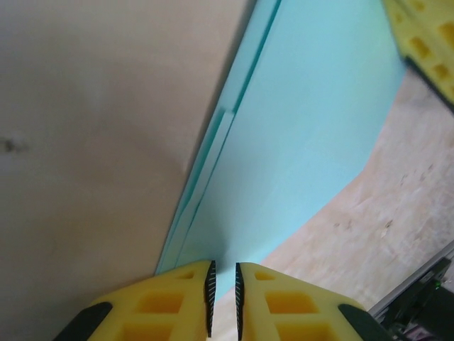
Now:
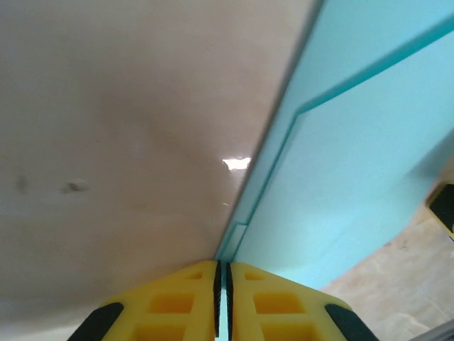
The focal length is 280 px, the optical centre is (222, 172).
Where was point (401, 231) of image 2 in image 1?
[346, 210]
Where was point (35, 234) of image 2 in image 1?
out of view
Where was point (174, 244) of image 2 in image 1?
[137, 227]
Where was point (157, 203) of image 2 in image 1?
[118, 173]
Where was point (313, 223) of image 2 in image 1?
[277, 200]
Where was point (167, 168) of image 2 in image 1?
[131, 127]
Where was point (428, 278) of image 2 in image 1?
[365, 259]
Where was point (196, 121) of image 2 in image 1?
[164, 73]
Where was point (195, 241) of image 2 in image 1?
[160, 222]
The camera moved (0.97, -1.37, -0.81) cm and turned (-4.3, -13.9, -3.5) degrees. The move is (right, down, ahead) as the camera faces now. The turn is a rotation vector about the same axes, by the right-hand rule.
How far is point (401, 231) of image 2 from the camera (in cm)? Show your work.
In image 1: (346, 210)
Lens distortion: small
Without the rotation = (346, 210) rotated by (4.3, 13.9, 3.5) degrees = (435, 204)
Parallax in x = 435 - 401 = 34 px
Pixels from centre = 435 - 222 = 213 px
Depth = (focal length · move right - pixels from centre · move ahead) / parallax = (280 · 0.97 - 213 · (-0.81)) / 34 = (271.6 - (-172.53)) / 34 = 444.13 / 34 = 13.1 cm
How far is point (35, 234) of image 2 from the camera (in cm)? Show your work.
In image 1: out of view, so can't triangulate
Depth by eye ≈ 6.5 cm
